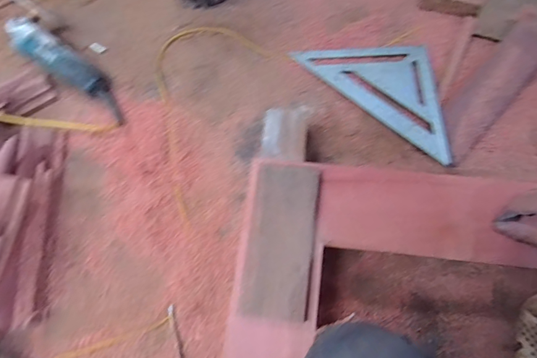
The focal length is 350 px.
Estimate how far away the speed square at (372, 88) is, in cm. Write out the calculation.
Edge pixels: (293, 52), (451, 165)
Actual size ~ 40.2 cm
Size in the image = sqrt((451 - 293)**2 + (165 - 52)**2) = 194 px
Distance from the camera = focal length * actual size / size in the image = 350 * 40.2 / 194 = 72.5 cm
